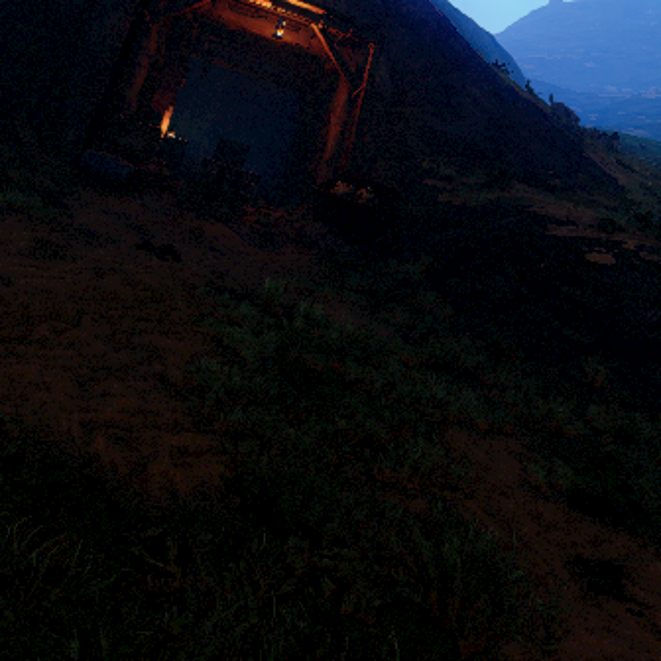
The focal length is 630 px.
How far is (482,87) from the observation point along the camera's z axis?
16819 millimetres

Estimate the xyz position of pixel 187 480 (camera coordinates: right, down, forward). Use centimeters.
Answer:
(-77, 78, 337)

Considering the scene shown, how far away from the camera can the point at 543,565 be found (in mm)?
3860

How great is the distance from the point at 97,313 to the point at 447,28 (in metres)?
15.5

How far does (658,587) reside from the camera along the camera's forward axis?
4.10 metres

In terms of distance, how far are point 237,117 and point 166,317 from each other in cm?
2427

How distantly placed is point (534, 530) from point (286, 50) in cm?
1617

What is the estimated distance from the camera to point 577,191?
15.5 m

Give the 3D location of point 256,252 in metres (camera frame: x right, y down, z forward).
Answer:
(-1.33, -1.41, 10.98)

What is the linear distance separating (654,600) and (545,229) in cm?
804

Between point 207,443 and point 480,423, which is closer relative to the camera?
point 207,443

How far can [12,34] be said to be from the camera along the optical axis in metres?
12.3

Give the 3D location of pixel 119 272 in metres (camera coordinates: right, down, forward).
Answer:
(-2.39, -0.67, 6.87)

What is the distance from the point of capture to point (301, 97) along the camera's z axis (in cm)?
1680

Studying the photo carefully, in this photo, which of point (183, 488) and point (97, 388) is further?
point (97, 388)

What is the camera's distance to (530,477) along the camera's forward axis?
509cm

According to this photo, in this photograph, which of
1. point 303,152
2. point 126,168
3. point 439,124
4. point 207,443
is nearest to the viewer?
point 207,443

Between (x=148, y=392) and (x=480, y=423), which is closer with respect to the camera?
(x=148, y=392)

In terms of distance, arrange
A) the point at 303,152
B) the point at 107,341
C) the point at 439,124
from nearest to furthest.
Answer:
the point at 107,341, the point at 439,124, the point at 303,152

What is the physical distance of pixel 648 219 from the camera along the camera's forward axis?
36.5ft

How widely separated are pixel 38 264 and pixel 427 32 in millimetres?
14287

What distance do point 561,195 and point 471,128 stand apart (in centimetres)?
289

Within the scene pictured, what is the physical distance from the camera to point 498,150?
16095 millimetres
